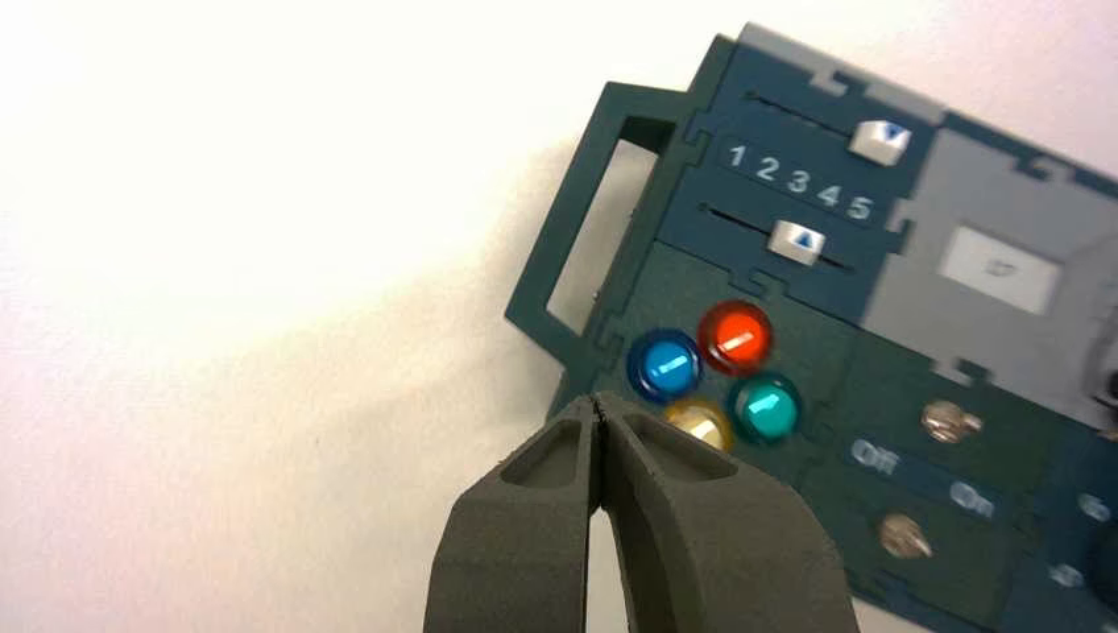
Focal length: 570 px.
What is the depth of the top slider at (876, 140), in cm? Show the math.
True size ~ 2.3 cm
Endpoints: (854, 131), (904, 151)
Apparent size = sqrt((904 - 854)**2 + (151 - 131)**2) = 54 px
Depth = focal length * true size / apparent size = 570 * 2.3 / 54 = 24.3 cm
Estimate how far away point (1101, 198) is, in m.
0.258
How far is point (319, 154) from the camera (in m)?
0.345
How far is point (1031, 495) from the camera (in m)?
0.252
